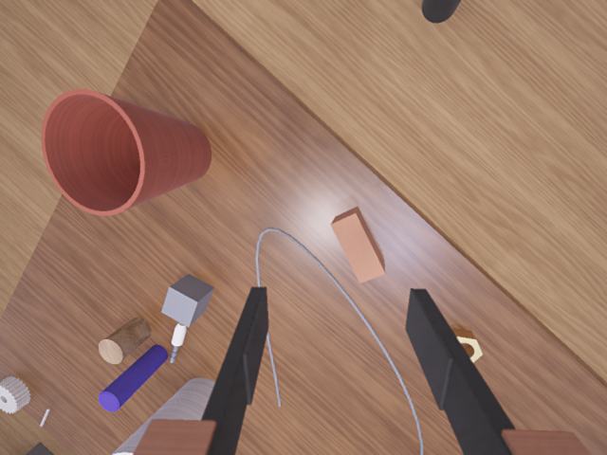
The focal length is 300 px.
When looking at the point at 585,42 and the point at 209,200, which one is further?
the point at 585,42

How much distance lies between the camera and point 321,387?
320mm

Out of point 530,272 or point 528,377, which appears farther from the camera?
point 530,272

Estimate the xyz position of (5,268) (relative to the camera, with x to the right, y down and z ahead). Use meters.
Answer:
(-1.446, 0.200, 1.455)

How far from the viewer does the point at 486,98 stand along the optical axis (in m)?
0.827

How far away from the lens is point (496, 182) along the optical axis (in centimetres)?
87.4

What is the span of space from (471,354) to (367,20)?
0.907 m

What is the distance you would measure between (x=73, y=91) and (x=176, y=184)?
8.4 centimetres

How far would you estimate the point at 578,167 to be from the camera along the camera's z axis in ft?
2.688

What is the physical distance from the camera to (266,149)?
26.7 cm

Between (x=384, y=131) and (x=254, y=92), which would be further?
(x=384, y=131)

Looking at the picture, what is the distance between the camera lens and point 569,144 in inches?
31.91

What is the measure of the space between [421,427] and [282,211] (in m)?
0.260

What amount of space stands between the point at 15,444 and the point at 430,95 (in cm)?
290.3

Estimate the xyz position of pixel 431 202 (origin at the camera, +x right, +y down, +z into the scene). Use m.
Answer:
(0.395, -0.078, 0.930)

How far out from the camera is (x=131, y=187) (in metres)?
0.245

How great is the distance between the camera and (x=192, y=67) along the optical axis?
0.264 meters
